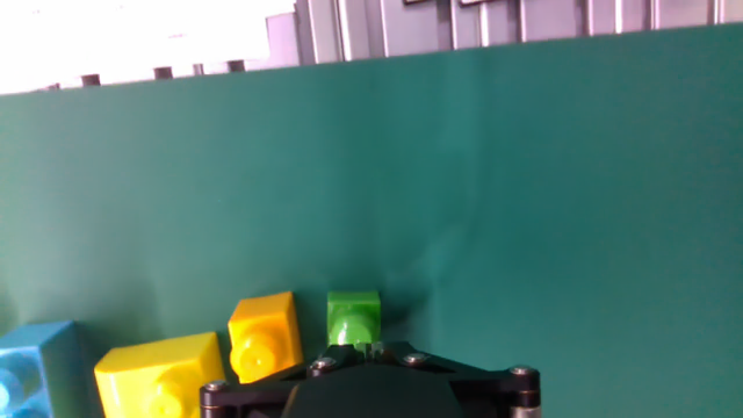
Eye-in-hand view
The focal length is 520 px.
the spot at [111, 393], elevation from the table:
36mm
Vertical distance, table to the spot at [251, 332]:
48mm
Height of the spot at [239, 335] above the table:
43mm
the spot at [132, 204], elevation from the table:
0mm
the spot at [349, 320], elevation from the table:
35mm
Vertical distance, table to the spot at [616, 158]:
0mm
